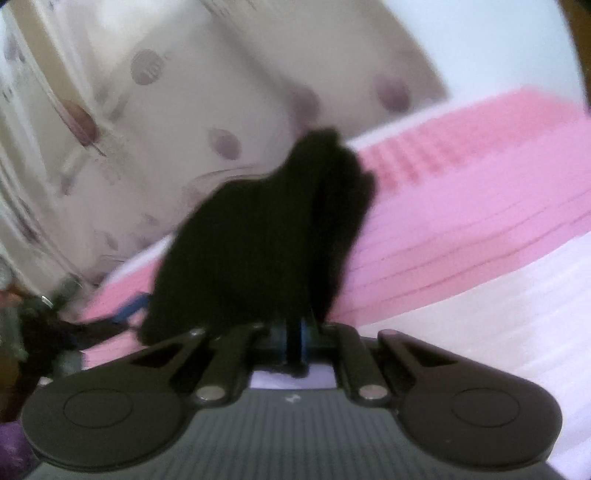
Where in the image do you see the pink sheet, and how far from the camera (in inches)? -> 462,207, 7.2 inches
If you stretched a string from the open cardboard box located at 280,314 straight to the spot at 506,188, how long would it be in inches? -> Not visible.
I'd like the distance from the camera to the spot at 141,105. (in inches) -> Approx. 17.6 inches.
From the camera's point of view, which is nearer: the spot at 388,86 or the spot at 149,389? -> The spot at 149,389.
